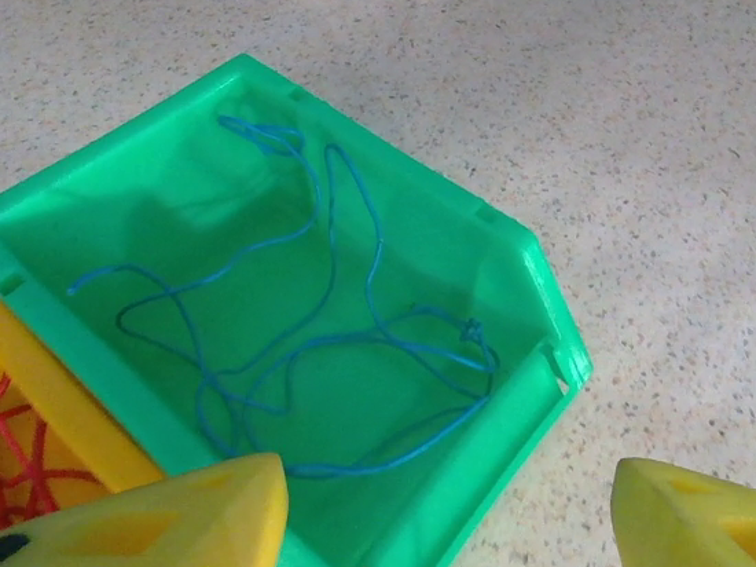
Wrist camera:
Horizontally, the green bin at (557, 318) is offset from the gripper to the right.
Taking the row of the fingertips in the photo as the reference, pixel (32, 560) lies below it.
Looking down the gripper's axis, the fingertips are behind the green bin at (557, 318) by 91 millimetres.
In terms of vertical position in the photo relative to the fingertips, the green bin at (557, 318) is further up.
